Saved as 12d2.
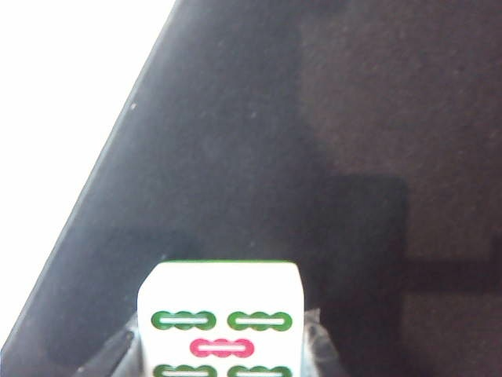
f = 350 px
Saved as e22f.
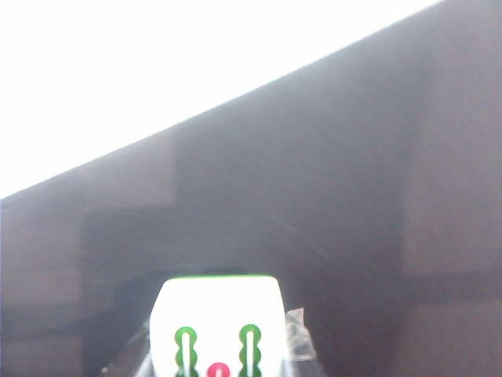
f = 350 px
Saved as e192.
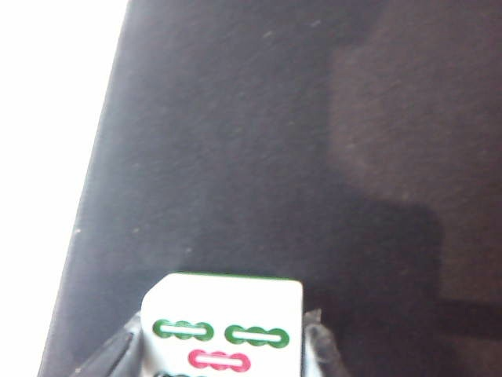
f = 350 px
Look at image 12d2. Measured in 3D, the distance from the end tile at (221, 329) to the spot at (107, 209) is 5.1 cm.
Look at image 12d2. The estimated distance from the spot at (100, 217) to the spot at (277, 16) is 7.9 cm.
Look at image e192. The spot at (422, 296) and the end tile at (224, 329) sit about 6.0 cm from each other.
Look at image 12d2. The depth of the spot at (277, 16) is 10.0 cm.
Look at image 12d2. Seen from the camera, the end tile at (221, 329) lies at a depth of 9.2 cm.
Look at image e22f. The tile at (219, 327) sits 8.7 cm from the camera.
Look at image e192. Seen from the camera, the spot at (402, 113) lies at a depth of 10.3 cm.
